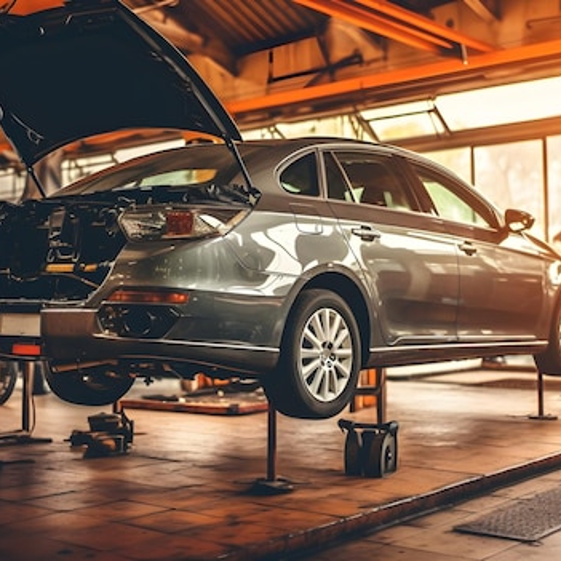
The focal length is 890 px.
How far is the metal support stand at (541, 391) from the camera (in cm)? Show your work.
Opposite edges: (540, 370), (531, 420)
True size ≈ 38.8 cm
Size in the image = √((540 - 531)² + (420 - 370)²) = 51 px
Depth = focal length × true size / size in the image = 890 × 38.8 / 51 = 677.1 cm
